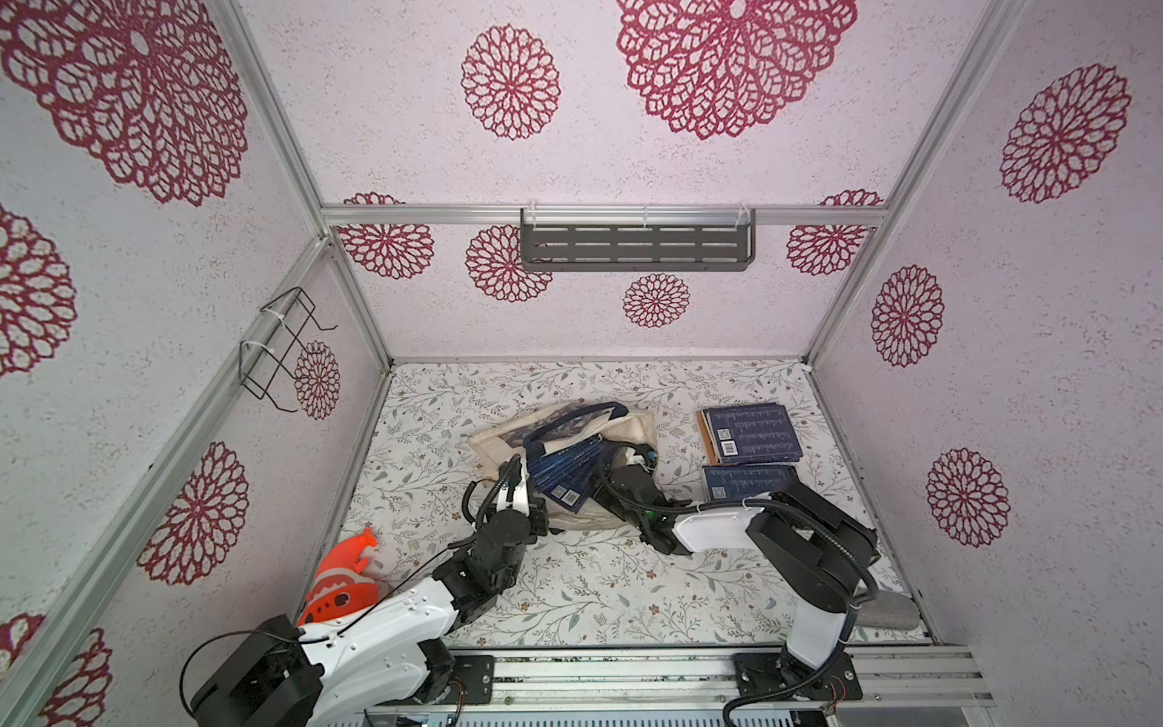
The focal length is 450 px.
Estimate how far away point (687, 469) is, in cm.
102.1
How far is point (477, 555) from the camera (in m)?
0.62
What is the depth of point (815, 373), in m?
1.27
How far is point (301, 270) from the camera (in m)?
0.89
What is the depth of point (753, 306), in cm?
116.4
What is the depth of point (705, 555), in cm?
89.5
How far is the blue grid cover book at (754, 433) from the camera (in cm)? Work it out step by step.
Real span ~ 18.9 cm
Endpoints: (713, 435), (795, 431)
Span in the image = sqrt((795 - 713)**2 + (435 - 431)**2) = 82 px
Depth = focal length * real span / span in the image = 450 * 18.9 / 82 = 103.7 cm
